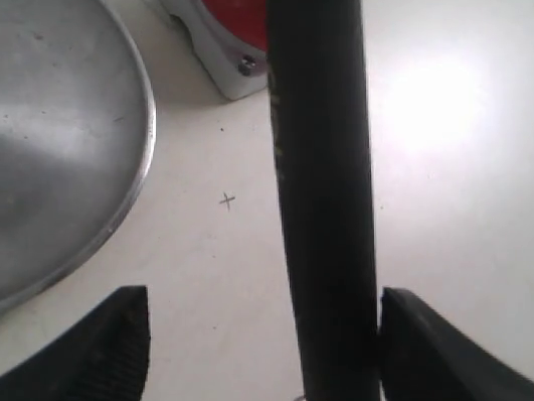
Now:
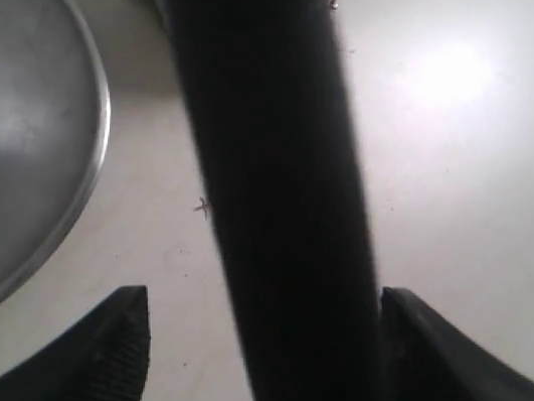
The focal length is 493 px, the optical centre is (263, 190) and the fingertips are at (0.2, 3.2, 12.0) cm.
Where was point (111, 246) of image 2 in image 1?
[155, 230]
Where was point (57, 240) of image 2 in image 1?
[112, 228]
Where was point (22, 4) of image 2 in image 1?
[83, 28]
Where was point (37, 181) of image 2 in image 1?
[99, 175]
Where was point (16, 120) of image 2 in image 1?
[81, 125]
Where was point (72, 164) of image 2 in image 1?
[127, 161]
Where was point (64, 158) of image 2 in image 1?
[121, 156]
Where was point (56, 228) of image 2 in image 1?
[114, 216]
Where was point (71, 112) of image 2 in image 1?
[125, 118]
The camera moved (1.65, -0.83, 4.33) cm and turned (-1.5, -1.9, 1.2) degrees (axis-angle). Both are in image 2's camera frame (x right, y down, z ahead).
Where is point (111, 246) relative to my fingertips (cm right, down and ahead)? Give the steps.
In image 1: (155, 230)
Lens distortion: small
Corrected for the turn = (155, 230) rotated by (1.5, 1.9, -1.2) degrees = (173, 219)
Disparity in x = 173 - 111 = 62 px
Pixels from centre = 173 - 263 = -90 px
Depth = (focal length * move right - pixels from centre * move ahead) / disparity = (493 * 1.65 - (-90) * 4.33) / 62 = (813.45 - (-389.7)) / 62 = 1203.15 / 62 = 19.4 cm
Right of the camera = (x - centre x) * depth / focal length = (111 - 263) * 19.4 / 493 = -6.0 cm
Down from the camera = (y - centre y) * depth / focal length = (246 - 190) * 19.4 / 493 = 2.2 cm
Offset = (right, down, depth) - fingertips = (-6.0, 2.2, 19.4) - (0.2, 3.2, 12.0) = (-6.2, -1.0, 7.4) cm
Would closing now pinch that exact spot? no
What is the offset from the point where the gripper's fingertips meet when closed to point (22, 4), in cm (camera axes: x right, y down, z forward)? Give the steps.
In image 1: (83, 28)
Lens distortion: small
Corrected for the turn = (83, 28) rotated by (1.5, 1.9, -1.2) degrees = (96, 19)
Disparity in x = 96 - 22 = 74 px
Pixels from centre = 96 - 263 = -167 px
Depth = (focal length * move right - pixels from centre * move ahead) / disparity = (493 * 1.65 - (-167) * 4.33) / 74 = (813.45 - (-723.11)) / 74 = 1536.56 / 74 = 20.8 cm
Right of the camera ≈ -10.0 cm
Down from the camera ≈ -7.7 cm
Offset = (right, down, depth) - fingertips = (-10.0, -7.7, 20.8) - (0.2, 3.2, 12.0) = (-10.2, -10.9, 8.8) cm
Would closing now pinch that exact spot? no
